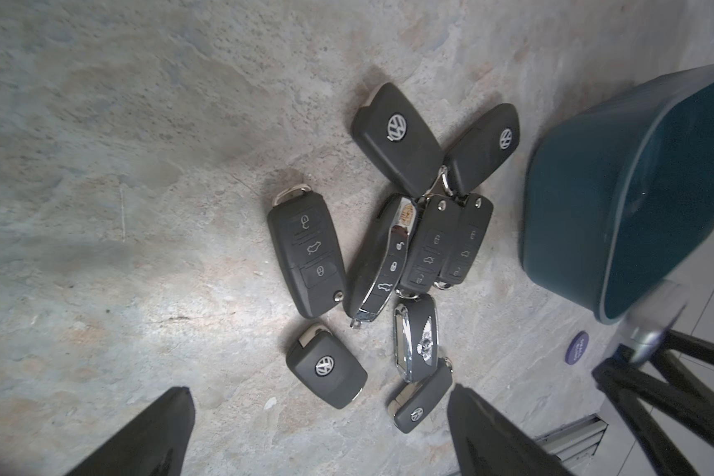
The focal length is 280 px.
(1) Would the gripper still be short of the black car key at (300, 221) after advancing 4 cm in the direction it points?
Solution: Yes
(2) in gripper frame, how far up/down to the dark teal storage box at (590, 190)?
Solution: Up: 3.2 cm
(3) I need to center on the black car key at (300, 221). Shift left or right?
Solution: Left
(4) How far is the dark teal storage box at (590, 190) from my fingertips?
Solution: 21.8 cm
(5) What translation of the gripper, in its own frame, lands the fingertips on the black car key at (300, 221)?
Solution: Left: 1.1 cm, up: 3.3 cm, forward: 6.5 cm
